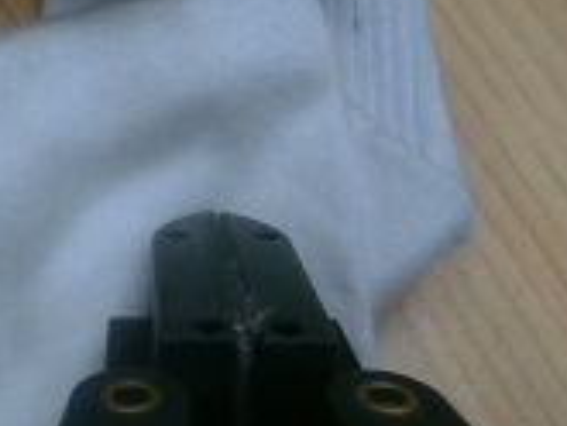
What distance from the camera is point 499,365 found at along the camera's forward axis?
126 mm

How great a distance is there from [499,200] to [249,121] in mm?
55

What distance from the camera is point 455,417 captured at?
0.071m

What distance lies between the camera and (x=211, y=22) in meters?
0.104

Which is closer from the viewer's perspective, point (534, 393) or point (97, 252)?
point (97, 252)

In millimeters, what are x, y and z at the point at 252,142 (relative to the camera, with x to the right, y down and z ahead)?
(-5, -10, 105)

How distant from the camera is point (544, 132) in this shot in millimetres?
149

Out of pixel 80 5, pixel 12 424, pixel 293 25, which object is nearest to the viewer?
pixel 12 424

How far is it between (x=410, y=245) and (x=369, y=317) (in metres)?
0.012

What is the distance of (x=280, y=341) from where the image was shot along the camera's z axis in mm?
75

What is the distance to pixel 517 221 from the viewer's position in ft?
0.455

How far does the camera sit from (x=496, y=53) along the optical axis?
156mm

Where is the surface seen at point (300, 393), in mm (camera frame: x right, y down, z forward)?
(1, 18, 77)

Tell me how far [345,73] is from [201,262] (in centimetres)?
5.5

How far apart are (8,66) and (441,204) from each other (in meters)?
0.062

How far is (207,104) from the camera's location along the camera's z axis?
0.103 meters

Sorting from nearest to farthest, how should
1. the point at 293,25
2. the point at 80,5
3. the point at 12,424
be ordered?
the point at 12,424, the point at 293,25, the point at 80,5

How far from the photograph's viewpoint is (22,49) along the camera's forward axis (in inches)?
3.93

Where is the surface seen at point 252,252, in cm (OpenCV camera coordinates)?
(-0.4, 0.5, 9.2)

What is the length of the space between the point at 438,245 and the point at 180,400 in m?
0.052

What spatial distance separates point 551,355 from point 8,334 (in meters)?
0.087

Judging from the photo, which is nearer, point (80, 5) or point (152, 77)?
point (152, 77)
